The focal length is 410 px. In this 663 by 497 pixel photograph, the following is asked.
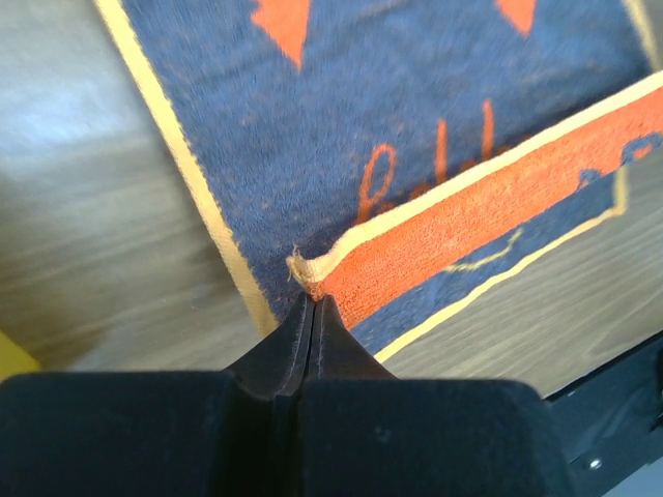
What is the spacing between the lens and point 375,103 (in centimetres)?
18.2

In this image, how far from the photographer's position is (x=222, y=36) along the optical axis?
0.523 feet

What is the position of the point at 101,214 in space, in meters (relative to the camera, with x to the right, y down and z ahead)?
(-0.093, -0.015, 0.160)

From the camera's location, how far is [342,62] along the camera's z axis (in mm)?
176

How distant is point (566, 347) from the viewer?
0.29 meters

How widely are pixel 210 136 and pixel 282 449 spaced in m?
0.14

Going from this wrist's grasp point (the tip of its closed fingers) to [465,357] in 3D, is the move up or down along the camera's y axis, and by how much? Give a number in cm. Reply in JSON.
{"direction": "down", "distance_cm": 4.7}

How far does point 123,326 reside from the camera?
0.17 meters

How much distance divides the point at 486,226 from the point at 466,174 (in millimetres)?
25

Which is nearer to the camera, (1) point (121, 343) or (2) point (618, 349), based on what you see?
(1) point (121, 343)

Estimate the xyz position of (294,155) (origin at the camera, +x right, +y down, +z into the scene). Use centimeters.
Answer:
(-1.7, -4.2, 17.4)

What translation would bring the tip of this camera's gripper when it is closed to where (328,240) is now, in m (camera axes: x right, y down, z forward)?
(0.004, -0.024, 0.031)

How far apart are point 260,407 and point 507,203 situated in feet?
0.56

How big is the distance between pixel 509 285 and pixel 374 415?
24.6 cm

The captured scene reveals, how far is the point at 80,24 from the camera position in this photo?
0.14 meters

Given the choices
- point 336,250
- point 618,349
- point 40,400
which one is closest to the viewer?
point 40,400

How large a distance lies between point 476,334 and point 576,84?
0.15 m

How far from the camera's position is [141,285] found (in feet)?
0.56

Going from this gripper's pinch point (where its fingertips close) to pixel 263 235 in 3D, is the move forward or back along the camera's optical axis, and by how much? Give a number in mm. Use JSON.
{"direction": "forward", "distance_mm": 26}

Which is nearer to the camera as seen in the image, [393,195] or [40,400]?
[40,400]

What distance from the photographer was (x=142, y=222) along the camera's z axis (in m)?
0.17

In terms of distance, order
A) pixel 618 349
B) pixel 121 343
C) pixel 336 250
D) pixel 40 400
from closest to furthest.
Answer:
pixel 40 400
pixel 336 250
pixel 121 343
pixel 618 349

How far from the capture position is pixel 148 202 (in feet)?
0.54

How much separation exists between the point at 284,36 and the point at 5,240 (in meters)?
0.13

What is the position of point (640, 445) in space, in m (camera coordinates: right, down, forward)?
(0.271, 0.170, 0.355)

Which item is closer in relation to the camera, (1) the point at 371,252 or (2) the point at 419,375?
(1) the point at 371,252

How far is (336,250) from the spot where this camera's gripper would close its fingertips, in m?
0.02
